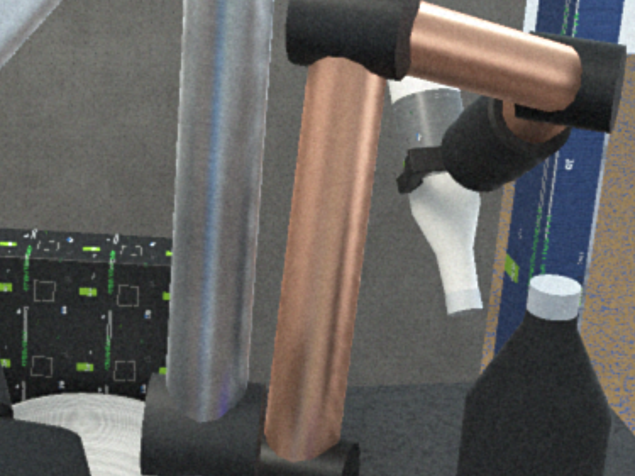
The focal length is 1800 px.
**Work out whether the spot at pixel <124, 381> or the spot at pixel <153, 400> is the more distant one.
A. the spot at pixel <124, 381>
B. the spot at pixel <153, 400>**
A

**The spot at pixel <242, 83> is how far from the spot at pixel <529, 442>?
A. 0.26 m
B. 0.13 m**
A

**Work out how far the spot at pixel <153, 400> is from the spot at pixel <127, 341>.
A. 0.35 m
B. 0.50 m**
A

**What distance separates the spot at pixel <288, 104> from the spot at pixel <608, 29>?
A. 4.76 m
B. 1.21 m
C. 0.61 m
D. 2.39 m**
B

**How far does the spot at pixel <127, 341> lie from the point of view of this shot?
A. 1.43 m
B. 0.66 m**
A

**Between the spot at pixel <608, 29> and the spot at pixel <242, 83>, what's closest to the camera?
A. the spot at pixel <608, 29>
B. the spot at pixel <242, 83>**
B

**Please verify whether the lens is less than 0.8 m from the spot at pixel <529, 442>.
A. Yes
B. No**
B

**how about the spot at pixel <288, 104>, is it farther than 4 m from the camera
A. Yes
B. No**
B

